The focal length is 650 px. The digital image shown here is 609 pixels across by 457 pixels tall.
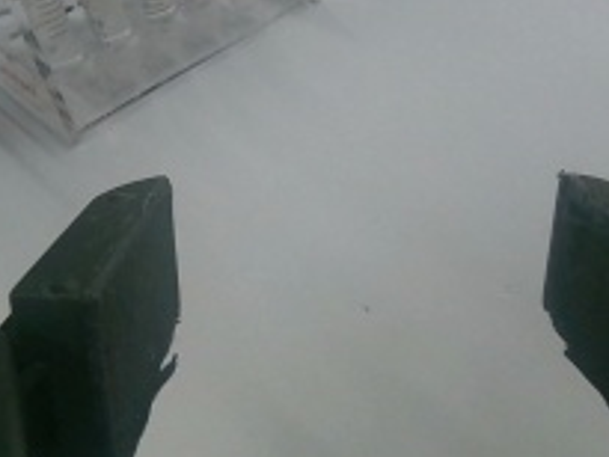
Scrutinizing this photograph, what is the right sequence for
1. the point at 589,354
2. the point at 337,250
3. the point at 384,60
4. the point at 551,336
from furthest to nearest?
the point at 384,60 > the point at 337,250 > the point at 551,336 > the point at 589,354

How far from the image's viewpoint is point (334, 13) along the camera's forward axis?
13.12 inches

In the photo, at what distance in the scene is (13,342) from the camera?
0.236ft

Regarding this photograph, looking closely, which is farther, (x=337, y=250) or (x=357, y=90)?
(x=357, y=90)

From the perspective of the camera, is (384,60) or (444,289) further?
(384,60)

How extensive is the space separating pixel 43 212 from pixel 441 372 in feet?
0.53

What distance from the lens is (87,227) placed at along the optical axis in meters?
0.09

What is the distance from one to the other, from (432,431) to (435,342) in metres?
0.03

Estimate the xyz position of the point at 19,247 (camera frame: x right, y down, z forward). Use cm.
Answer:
(-10.5, 0.7, 23.9)

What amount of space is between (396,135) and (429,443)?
0.432 ft

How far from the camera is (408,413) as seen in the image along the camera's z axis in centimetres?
18.3

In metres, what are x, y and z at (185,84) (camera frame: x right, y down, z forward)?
(-0.055, -0.067, 0.300)

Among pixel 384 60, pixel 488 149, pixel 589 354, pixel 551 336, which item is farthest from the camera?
pixel 384 60

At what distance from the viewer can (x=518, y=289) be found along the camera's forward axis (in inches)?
8.20

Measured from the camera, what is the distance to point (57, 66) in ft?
0.84

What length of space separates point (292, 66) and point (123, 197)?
22.2 centimetres

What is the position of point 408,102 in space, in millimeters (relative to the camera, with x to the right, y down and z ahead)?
(45, -54, 278)

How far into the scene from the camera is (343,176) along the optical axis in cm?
25.0

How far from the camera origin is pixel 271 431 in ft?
0.60

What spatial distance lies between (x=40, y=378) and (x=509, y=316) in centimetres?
16.1

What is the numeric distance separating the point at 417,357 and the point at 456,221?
59 mm

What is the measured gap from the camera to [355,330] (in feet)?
0.67

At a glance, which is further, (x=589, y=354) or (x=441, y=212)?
(x=441, y=212)
